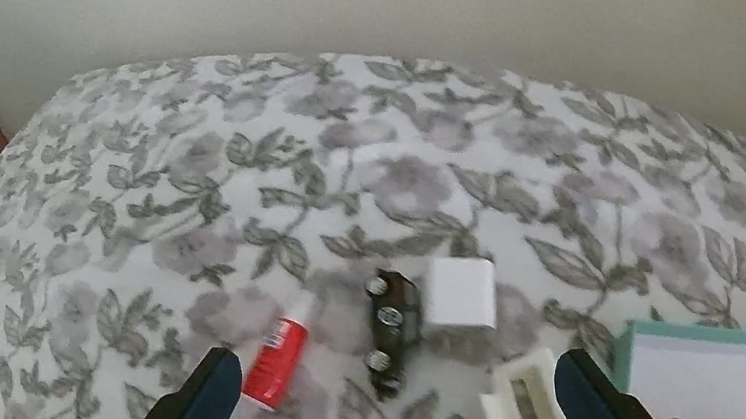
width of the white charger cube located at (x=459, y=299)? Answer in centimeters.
4.2 cm
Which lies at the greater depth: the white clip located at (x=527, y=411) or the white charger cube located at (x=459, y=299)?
The white charger cube
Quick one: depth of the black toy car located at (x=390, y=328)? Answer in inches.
8.0 in
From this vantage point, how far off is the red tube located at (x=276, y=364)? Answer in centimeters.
20.7 cm
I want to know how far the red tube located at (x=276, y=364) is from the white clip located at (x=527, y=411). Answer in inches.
5.3 in
